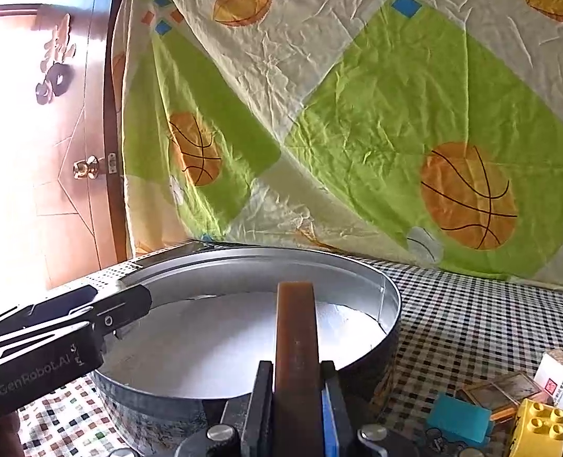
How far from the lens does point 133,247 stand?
75.6 cm

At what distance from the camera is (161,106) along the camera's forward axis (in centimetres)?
67.2

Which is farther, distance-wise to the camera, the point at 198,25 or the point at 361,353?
the point at 198,25

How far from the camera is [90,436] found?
0.542 feet

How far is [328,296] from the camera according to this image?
14.09 inches

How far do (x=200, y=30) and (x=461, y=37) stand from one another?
493 mm

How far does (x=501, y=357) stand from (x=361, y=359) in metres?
0.199

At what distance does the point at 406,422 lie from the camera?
0.181m

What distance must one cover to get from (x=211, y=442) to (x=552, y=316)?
450 mm

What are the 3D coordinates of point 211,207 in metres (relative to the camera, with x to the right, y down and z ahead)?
(-0.140, -0.044, 0.642)

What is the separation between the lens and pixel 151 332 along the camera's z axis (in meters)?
0.301

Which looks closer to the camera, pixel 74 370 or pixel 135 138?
pixel 74 370

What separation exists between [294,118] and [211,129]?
0.182 meters

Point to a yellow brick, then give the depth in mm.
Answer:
(533,445), 103 mm

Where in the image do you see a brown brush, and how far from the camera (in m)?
[296,398], 0.091 m

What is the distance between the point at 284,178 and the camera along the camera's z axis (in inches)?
23.01

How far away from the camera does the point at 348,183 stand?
20.44 inches

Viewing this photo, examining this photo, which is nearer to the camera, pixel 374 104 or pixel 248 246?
pixel 374 104

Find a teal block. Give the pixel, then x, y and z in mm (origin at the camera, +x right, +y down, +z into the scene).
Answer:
[457, 419], at (105, 108, 144)

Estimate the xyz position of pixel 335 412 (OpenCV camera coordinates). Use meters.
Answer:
(0.015, 0.051, 0.079)
